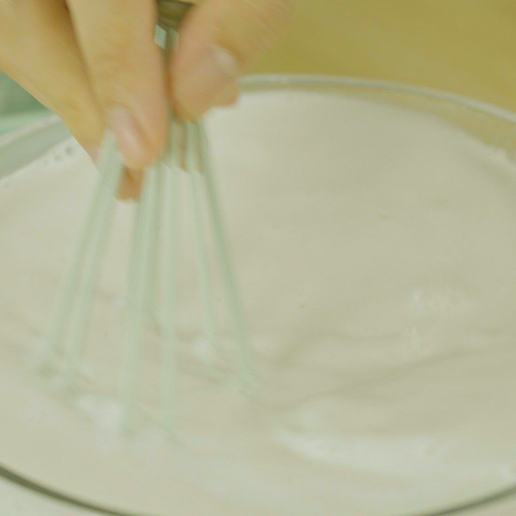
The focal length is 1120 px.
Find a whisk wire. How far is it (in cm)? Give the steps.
Position in the image: (226, 266)
Edges: (198, 123), (249, 390)
Apparent size = sqrt((249 - 198)**2 + (390 - 123)**2) = 272 px
Actual size ~ 8.0 cm
Distance = focal length * actual size / apparent size = 1120 * 8.0 / 272 = 32.9 cm
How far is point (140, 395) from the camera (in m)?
0.332
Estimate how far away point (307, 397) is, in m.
0.345
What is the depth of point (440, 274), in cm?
40.5
